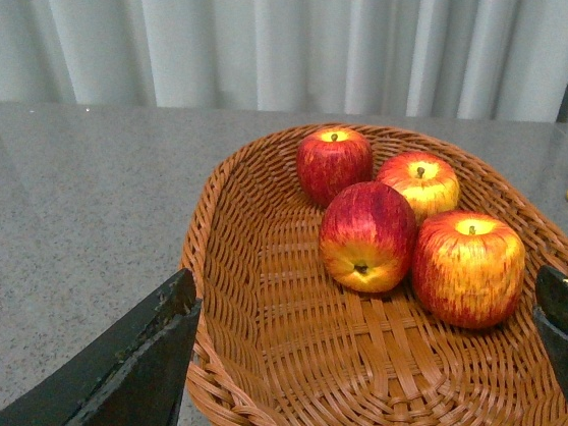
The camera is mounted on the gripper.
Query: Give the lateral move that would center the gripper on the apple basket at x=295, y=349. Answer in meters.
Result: Left: 0.024 m.
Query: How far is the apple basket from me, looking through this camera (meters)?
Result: 0.245 m.
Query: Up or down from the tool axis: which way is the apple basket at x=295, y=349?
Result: Down.
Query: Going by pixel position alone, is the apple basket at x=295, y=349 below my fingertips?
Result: Yes.
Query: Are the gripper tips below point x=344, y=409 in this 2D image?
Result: No.
